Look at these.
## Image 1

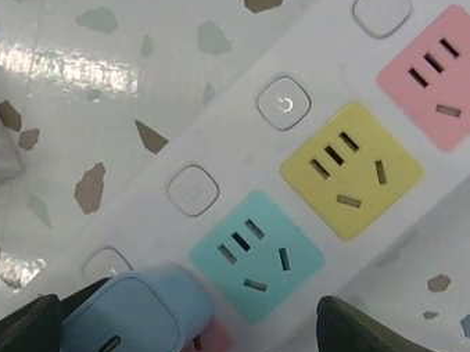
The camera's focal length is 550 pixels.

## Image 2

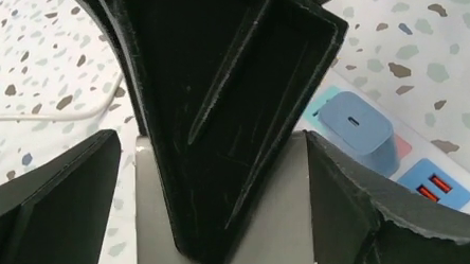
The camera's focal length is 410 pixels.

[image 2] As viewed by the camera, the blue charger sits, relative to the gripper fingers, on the right.
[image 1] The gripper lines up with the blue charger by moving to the left.
